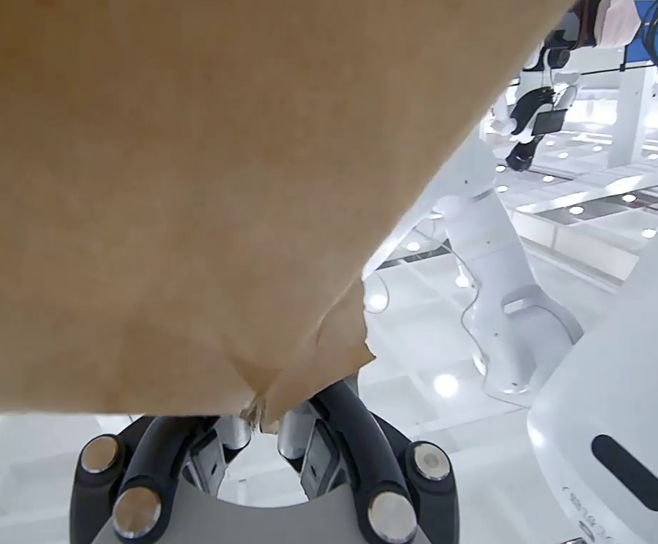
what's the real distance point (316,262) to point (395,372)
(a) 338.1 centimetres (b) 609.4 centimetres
(a)
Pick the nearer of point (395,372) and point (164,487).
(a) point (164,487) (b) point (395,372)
(a)
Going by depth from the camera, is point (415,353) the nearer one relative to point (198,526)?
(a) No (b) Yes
(a)
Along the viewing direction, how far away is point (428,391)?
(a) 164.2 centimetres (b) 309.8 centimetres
(b)
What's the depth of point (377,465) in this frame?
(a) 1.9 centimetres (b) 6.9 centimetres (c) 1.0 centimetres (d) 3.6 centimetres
(b)
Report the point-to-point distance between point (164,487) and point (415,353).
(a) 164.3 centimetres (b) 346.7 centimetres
(b)
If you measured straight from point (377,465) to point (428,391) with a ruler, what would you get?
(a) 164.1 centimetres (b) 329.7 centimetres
(b)
